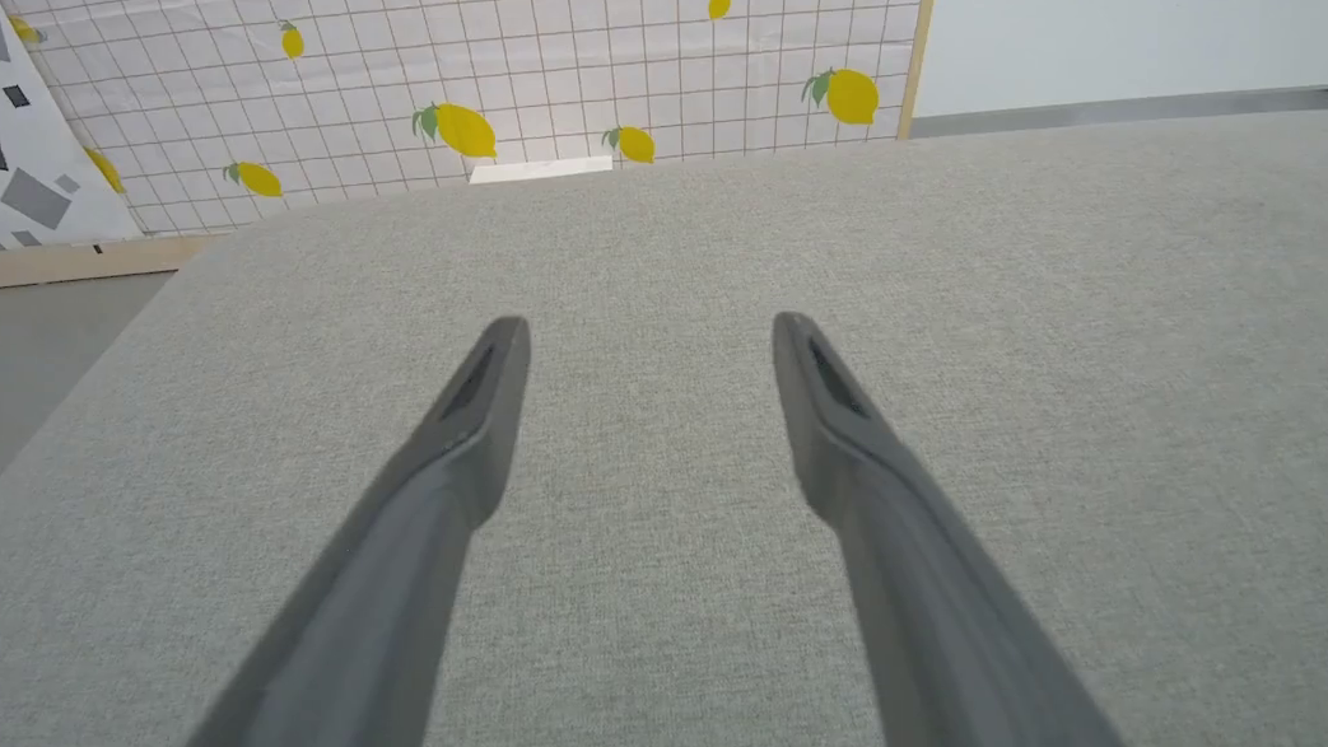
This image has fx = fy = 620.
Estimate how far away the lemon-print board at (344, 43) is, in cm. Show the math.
Physical size ≈ 124.9 cm
Opposite edges: (22, 43), (912, 43)
Size in pixels = 912 − 22 = 890 px
Distance from the camera = focal length × physical size ÷ size in pixels = 620 × 124.9 ÷ 890 = 87.0 cm
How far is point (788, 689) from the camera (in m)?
0.182
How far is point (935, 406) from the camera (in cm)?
25.1
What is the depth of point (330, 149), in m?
0.941
